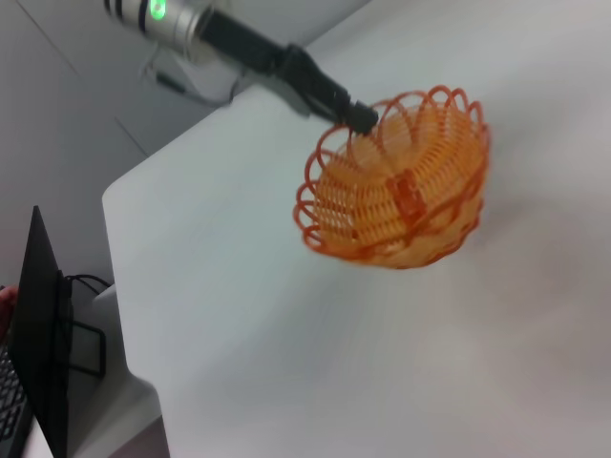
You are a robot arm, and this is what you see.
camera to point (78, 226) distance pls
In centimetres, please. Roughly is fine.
Roughly 120 centimetres.
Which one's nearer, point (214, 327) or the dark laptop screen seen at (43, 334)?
I'd say point (214, 327).
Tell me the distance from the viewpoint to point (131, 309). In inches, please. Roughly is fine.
27 inches, roughly.
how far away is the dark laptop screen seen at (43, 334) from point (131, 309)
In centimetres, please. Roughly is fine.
Estimated: 37 centimetres.
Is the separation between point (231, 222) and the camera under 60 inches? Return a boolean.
true
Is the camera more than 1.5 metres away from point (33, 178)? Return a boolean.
false
